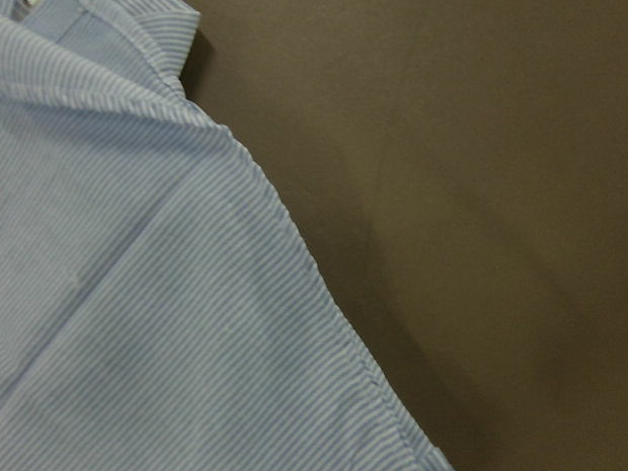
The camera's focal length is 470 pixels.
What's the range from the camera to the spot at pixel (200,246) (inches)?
around 6.8 inches
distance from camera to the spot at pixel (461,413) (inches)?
around 6.6 inches
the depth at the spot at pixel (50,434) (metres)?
around 0.180 metres
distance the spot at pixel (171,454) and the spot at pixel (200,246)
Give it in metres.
around 0.076 metres
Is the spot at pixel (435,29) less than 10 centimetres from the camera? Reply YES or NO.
NO
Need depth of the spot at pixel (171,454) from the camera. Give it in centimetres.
around 16.9 centimetres
